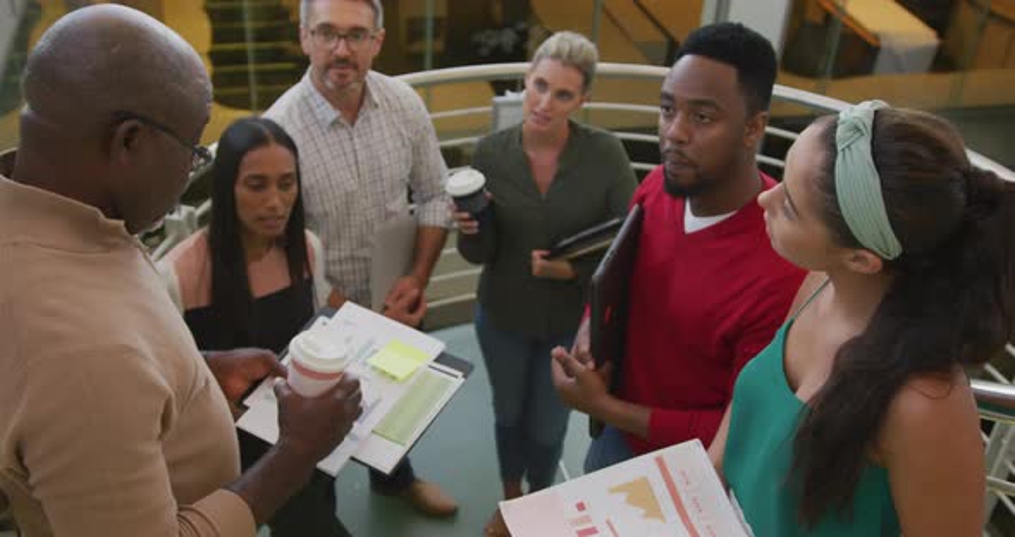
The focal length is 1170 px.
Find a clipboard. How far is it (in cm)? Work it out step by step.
Location: (370, 439)
Endpoints: (238, 427), (456, 393)
Size in pixels = √((456 - 238)² + (427 - 393)²) = 221 px
Actual size ≈ 29.3 cm
Distance from the camera = focal length × actual size / size in pixels = 1170 × 29.3 / 221 = 155.1 cm
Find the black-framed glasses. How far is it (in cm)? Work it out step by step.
Location: (195, 148)
Endpoints: (121, 111), (210, 160)
Size in pixels = √((210 - 121)² + (160 - 111)²) = 102 px
Actual size ≈ 10.6 cm
Distance from the camera = focal length × actual size / size in pixels = 1170 × 10.6 / 102 = 121.6 cm
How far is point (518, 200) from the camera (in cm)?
190.5
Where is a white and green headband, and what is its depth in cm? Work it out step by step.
Location: (862, 181)
Endpoints: (850, 107), (881, 257)
Size in pixels = √((881 - 850)² + (257 - 107)²) = 153 px
Actual size ≈ 15.4 cm
Distance from the camera = focal length × actual size / size in pixels = 1170 × 15.4 / 153 = 117.8 cm
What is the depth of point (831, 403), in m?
1.22
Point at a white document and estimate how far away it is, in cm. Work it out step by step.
Location: (370, 379)
Endpoints: (272, 443), (425, 334)
Size in pixels = √((425 - 272)² + (443 - 334)²) = 188 px
Actual size ≈ 25.9 cm
Distance from the camera = focal length × actual size / size in pixels = 1170 × 25.9 / 188 = 161.2 cm
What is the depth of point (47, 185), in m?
1.13
